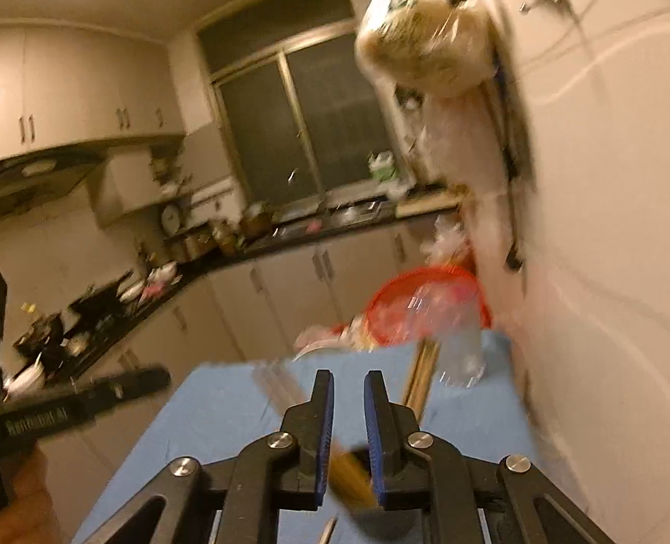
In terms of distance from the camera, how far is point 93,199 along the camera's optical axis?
1.493 meters

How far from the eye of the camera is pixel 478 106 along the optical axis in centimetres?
51.6

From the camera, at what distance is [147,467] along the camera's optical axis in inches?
16.65

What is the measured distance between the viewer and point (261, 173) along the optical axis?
214.1 cm

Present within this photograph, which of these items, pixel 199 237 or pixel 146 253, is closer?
pixel 199 237

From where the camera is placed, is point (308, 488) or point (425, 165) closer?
point (308, 488)

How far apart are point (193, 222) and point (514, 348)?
2.249 metres

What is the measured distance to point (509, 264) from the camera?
60.2cm

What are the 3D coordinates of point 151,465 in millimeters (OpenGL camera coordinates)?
(-340, -342, -427)

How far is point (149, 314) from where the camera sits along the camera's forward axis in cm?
129.3

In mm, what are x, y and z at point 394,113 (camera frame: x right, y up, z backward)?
(350, 969, -1742)

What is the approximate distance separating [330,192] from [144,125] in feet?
4.375

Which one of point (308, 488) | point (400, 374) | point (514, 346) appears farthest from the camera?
point (514, 346)

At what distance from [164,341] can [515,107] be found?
1574mm

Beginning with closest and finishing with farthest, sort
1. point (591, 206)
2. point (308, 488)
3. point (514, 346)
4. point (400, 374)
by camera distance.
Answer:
point (308, 488)
point (591, 206)
point (400, 374)
point (514, 346)

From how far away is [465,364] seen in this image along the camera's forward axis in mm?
444

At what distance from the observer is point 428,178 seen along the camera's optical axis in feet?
5.974

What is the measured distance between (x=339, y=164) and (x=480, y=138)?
1.586 meters

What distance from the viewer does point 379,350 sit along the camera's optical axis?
0.612 metres

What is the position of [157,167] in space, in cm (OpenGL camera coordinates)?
(-122.7, 74.2, -187.2)

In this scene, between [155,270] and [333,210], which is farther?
[333,210]

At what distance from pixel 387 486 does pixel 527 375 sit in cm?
76.8

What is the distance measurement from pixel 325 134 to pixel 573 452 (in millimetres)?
2086
